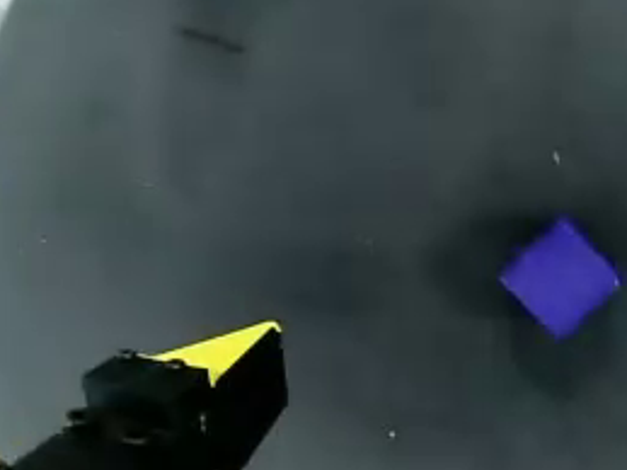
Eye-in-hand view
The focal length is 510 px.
camera range to the point at 378,410 (inches) ... 8.6
distance between the purple cube near 558,277 and the point at 516,165 (inches) ... 2.1
3D dist the point at 100,195 to the point at 192,102 (inches) ... 3.7
measured depth of the purple cube near 558,277 (inches) ... 6.0
nearer the camera, the point at 422,442 or the point at 100,195 ... point at 422,442
the point at 192,102 camera depth (inches) ... 10.4
